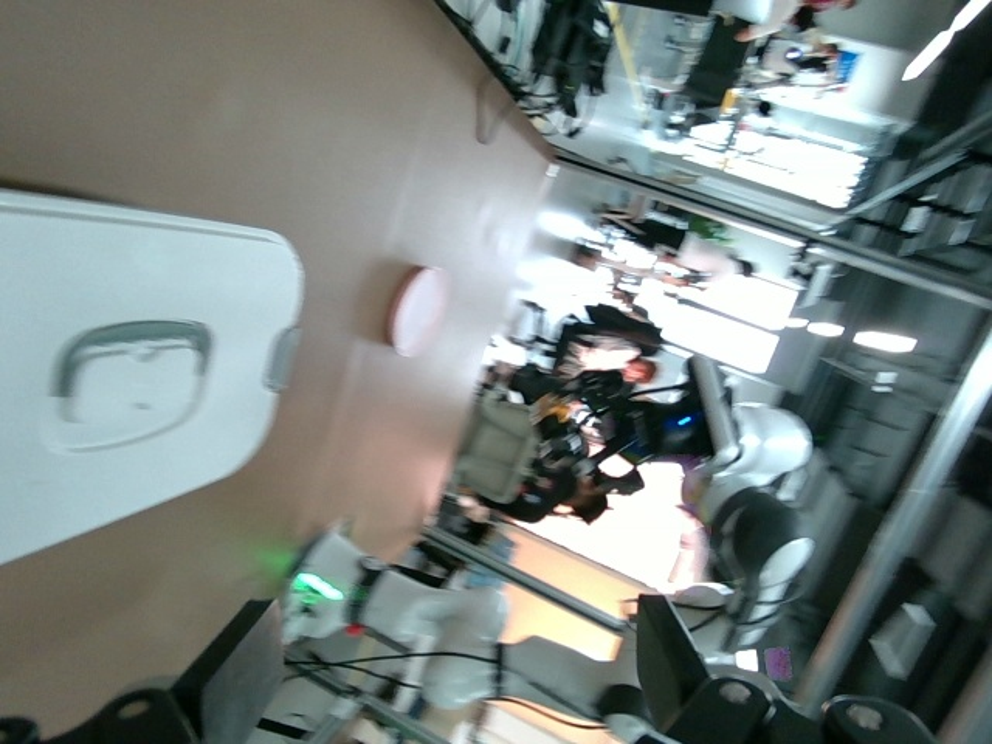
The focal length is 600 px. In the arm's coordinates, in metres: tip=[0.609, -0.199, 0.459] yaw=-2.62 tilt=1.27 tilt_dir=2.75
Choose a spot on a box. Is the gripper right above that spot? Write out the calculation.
Box: pixel (140, 372)
Where the gripper would land: left of the image
Error right in the image ≈ 0.075 m
Error up in the image ≈ -0.170 m
Image right, in the arm's axes = (cos(yaw), sin(yaw)) = (cos(-2.62), sin(-2.62)) = (-0.867, -0.498)
Image up, in the arm's axes = (-sin(yaw), cos(yaw)) = (0.498, -0.867)
Move = error right × image right + error up × image up = 0.075 × (-0.867, -0.498) + (-0.170) × (0.498, -0.867) = (-0.150, 0.110) m
Target = tip + move = (0.609, -0.199) + (-0.150, 0.110) = (0.459, -0.089) m
Length of the move = √((-0.150)² + 0.110²) = 0.186 m
Lined up (within 0.02 m)? 0.186 ≥ 0.02, so no
